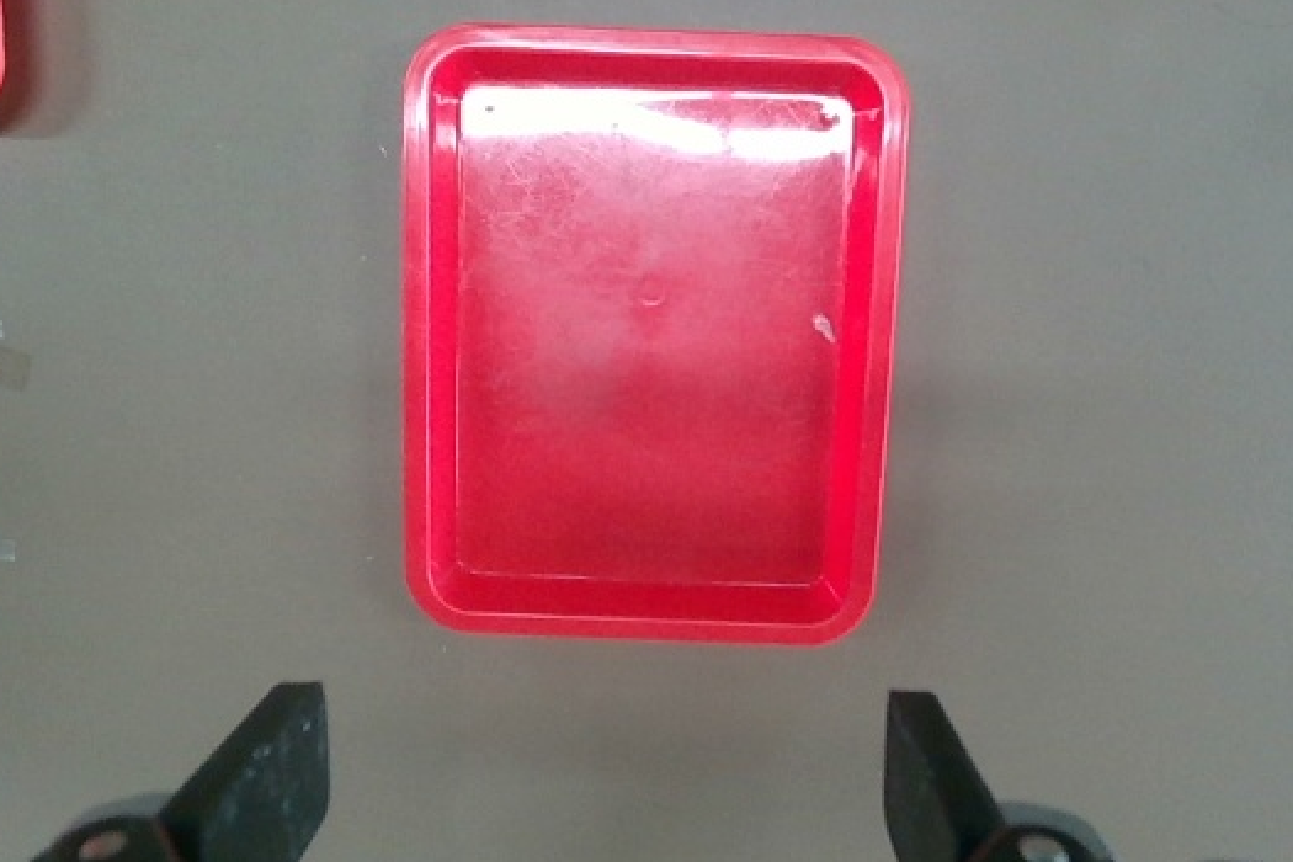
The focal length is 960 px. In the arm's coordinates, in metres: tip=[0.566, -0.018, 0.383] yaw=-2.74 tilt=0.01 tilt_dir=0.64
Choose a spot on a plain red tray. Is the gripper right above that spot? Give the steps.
Plain red tray: pixel (653, 217)
Going straight down, the gripper lands at: (662, 387)
Offset right in the image ~ -0.004 m
Offset up in the image ~ 0.096 m
Image right, in the arm's axes = (cos(yaw), sin(yaw)) = (cos(-2.74), sin(-2.74)) = (-0.920, -0.391)
Image up, in the arm's axes = (-sin(yaw), cos(yaw)) = (0.391, -0.920)
Move = offset right * image right + offset up * image up = -0.004 * (-0.920, -0.391) + 0.096 * (0.391, -0.920) = (0.041, -0.087) m
Target = tip + move = (0.566, -0.018) + (0.041, -0.087) = (0.607, -0.105) m
Length of the move = sqrt(0.041**2 + (-0.087)**2) = 0.096 m
Lined up (within 0.02 m)? 0.096 >= 0.02, so no
